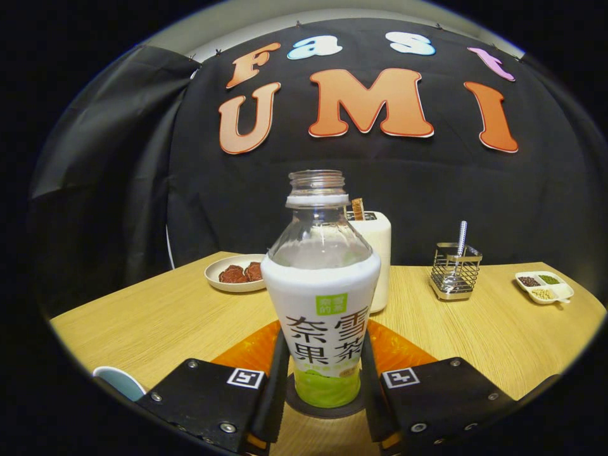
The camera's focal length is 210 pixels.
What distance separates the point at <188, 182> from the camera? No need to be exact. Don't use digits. seventy-seven centimetres
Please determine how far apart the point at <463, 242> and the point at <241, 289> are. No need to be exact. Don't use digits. forty-four centimetres
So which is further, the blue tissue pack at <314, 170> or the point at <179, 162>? blue tissue pack not visible
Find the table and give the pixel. <168, 316>
